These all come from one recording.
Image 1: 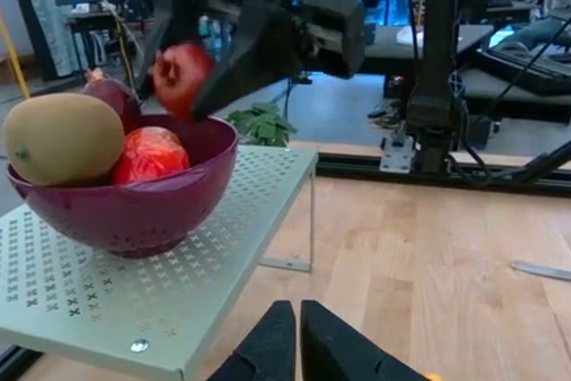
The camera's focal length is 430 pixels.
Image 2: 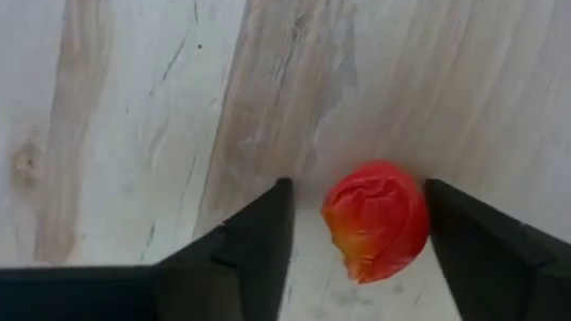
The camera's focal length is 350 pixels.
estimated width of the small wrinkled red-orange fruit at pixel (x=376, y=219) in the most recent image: 2.6 centimetres
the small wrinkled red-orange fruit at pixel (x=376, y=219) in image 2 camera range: 8.5 centimetres
